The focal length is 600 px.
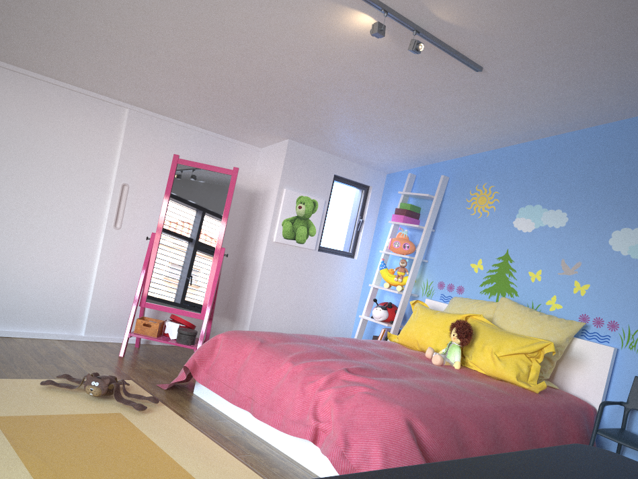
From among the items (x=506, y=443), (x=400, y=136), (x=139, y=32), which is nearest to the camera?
(x=506, y=443)

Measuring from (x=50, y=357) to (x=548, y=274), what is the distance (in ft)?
11.3

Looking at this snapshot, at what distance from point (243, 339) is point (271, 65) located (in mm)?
1644

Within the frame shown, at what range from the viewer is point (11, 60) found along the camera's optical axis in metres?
3.75

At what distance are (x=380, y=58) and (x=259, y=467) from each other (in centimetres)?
231

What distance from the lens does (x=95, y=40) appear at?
3.45 metres

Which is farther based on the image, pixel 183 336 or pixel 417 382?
pixel 183 336

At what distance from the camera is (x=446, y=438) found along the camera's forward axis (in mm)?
2654

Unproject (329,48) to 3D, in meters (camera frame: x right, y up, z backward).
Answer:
(0.06, 1.07, -3.40)

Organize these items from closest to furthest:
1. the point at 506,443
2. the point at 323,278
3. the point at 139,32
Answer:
the point at 506,443, the point at 139,32, the point at 323,278

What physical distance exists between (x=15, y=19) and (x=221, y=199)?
1.70 m

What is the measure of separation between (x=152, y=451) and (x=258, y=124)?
273cm

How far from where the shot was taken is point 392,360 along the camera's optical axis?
3.61m

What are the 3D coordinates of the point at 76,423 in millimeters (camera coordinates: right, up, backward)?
(-1127, -853, -2706)

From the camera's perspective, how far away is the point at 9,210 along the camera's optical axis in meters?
3.93

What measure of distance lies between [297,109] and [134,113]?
120 cm

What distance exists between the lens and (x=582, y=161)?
4.29 m

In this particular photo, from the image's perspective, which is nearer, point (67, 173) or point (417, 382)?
point (417, 382)

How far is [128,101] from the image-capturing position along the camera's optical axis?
4280 millimetres

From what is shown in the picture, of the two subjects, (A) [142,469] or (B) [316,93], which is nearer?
(A) [142,469]

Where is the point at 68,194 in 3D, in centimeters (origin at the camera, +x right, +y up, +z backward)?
(-175, 31, -416)

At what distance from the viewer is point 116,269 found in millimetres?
4433

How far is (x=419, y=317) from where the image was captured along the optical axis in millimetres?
4297
